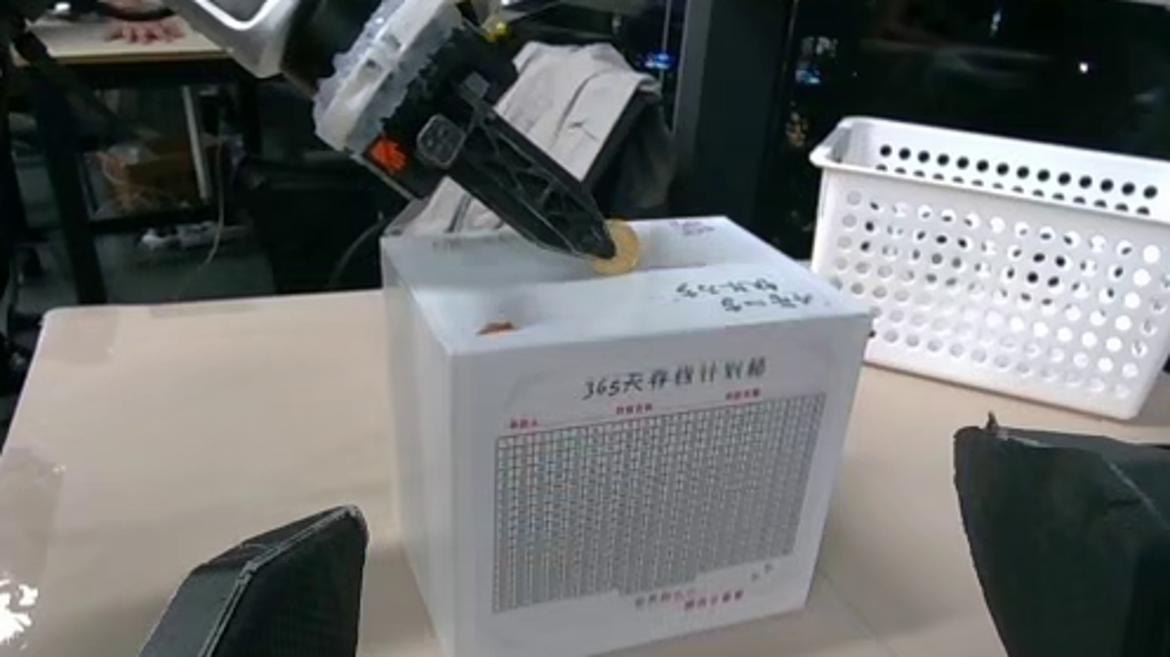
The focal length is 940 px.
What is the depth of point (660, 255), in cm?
39.4
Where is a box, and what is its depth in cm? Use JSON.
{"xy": [617, 443], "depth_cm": 34.1}
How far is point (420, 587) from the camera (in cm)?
41.7
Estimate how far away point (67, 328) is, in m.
0.608
